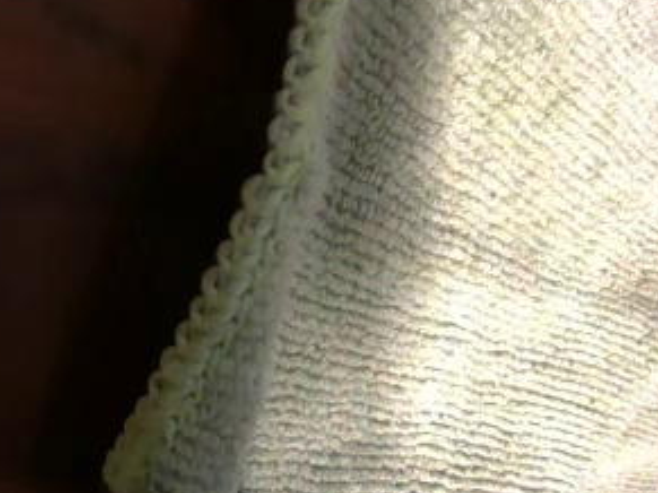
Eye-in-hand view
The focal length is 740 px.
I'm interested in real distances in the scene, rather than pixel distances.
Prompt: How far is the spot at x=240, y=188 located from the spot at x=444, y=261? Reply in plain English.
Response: Straight-line distance, the spot at x=240, y=188 to the spot at x=444, y=261: 4.0 cm.

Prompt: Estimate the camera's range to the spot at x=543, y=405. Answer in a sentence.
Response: From where the picture was taken, the spot at x=543, y=405 is about 15.1 cm away.

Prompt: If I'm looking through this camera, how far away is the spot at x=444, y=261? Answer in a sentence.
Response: The estimated depth of the spot at x=444, y=261 from the camera is 11.1 cm.

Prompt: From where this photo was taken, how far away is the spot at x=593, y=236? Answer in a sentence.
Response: The estimated depth of the spot at x=593, y=236 from the camera is 14.0 cm.

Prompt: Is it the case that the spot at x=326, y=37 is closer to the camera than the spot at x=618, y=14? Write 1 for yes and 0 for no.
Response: 1

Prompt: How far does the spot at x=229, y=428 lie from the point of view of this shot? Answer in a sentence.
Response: The spot at x=229, y=428 appears at a camera distance of 8.3 cm.

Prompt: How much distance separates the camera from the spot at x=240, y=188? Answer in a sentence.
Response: Judging by eye, the spot at x=240, y=188 is 8.2 cm from the camera.

